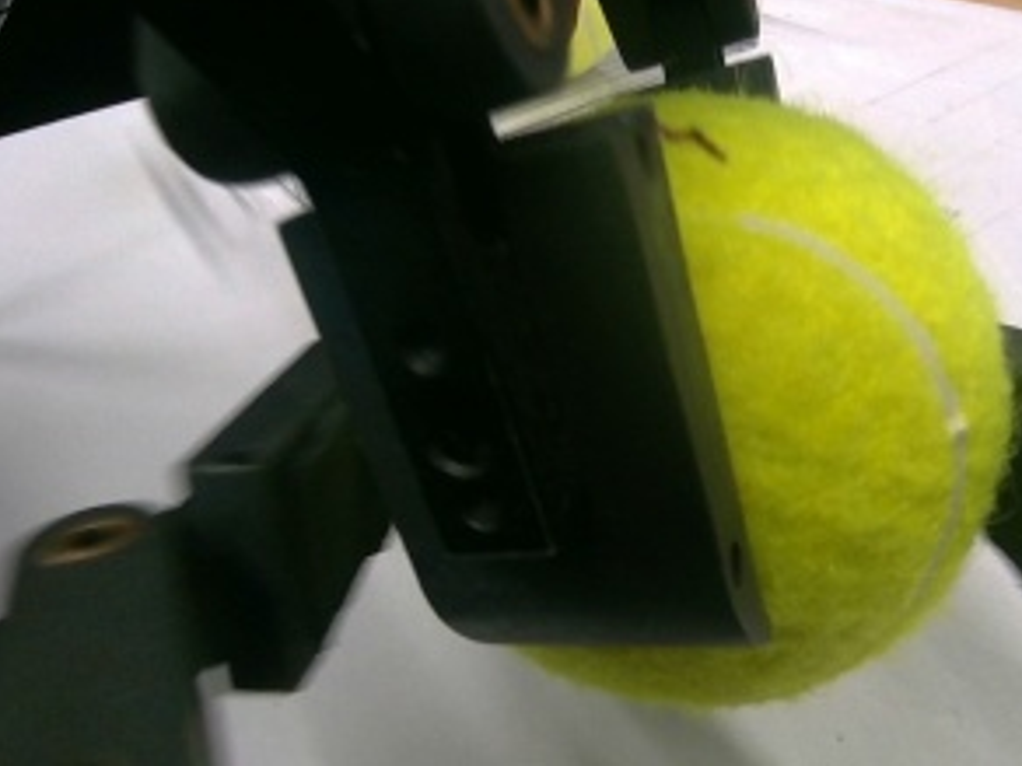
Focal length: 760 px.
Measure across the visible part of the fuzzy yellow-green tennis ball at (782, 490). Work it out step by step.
Actual span ≈ 5.0 cm
Edge pixels: (732, 706), (865, 140)
Span in the image = √((865 − 732)² + (706 − 140)²) = 581 px
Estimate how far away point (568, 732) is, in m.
0.133
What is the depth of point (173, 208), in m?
0.289
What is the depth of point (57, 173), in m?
0.321
